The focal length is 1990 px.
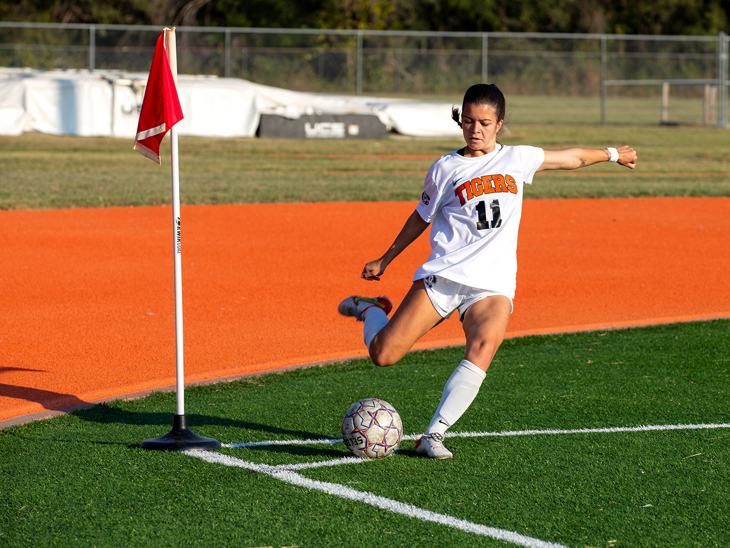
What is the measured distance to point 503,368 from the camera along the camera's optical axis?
533 inches

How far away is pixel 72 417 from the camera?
11.2 meters

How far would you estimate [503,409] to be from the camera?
11423 mm

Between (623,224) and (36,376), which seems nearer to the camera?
(36,376)

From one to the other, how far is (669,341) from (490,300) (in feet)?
19.0

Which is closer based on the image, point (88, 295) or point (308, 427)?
point (308, 427)

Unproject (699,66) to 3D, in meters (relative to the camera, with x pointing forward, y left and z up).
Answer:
(76.68, -12.90, 8.01)

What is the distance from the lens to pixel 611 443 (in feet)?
33.1

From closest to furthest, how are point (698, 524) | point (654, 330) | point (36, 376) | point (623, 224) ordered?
point (698, 524) → point (36, 376) → point (654, 330) → point (623, 224)

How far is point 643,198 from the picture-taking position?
33284 mm

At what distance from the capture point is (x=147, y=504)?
8.43m

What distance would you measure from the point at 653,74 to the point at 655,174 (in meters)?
36.5

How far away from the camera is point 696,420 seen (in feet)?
35.9

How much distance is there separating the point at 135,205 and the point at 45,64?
37993mm

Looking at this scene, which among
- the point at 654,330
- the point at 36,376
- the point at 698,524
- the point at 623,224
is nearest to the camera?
the point at 698,524

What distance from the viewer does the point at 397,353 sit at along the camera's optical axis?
9.97m

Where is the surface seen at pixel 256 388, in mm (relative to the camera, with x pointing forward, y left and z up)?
(12619, 684, -726)

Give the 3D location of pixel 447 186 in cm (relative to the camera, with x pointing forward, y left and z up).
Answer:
(986, -41, 43)

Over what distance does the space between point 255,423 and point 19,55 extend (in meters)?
54.4

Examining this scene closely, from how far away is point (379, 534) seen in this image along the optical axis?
782cm

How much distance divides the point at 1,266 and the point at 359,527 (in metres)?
13.4

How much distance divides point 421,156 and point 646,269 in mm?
26057
